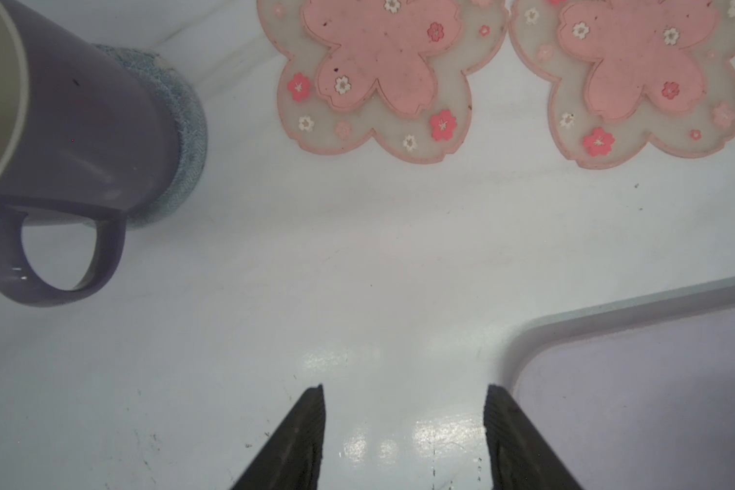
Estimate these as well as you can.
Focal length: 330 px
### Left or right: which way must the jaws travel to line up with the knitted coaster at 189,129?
left

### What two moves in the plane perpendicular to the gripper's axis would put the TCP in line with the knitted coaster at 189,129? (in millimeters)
left 134 millimeters; up 44 millimeters

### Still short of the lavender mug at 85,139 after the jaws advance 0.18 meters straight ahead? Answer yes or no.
no

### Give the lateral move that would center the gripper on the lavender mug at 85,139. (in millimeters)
left 132 millimeters

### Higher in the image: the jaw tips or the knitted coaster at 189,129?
the knitted coaster at 189,129

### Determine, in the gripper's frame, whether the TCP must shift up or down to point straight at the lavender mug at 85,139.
up

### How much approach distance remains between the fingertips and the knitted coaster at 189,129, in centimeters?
roughly 14.2 centimeters

